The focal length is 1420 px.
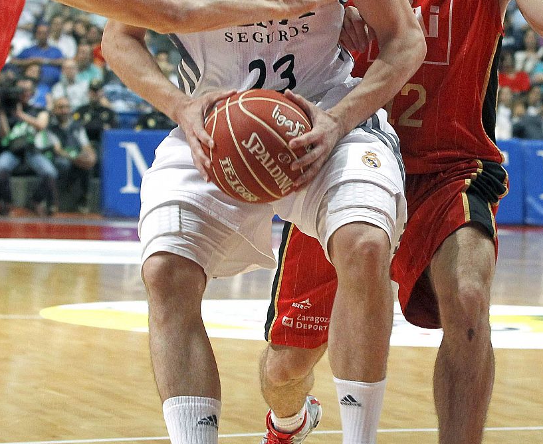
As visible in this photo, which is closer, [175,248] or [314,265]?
[175,248]

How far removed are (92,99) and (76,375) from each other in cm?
963

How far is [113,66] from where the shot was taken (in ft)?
14.9

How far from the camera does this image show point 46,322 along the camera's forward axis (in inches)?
332

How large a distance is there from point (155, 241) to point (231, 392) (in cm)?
248

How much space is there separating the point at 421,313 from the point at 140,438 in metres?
1.49

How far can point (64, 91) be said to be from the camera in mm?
16510

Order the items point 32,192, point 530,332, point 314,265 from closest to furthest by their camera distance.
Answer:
1. point 314,265
2. point 530,332
3. point 32,192

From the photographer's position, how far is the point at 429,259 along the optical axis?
4.30 metres

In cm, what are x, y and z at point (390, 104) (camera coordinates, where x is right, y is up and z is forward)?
(39, 38, 463)

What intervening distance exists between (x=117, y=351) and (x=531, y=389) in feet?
7.03

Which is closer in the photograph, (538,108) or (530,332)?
(530,332)

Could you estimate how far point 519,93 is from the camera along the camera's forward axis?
1750 centimetres

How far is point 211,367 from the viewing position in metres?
3.99

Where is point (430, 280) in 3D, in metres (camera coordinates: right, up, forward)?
(0.48, -0.18, 4.34)

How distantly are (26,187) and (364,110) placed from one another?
1177cm

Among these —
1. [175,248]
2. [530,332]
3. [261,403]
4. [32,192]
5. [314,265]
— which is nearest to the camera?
[175,248]

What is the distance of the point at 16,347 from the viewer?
751cm

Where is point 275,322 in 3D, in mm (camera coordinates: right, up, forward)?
(13, -334, 4780)

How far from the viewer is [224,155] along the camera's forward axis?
4.04 m

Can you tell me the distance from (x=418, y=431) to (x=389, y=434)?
0.16m

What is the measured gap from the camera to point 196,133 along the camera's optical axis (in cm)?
414

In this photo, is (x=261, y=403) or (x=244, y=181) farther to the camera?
(x=261, y=403)
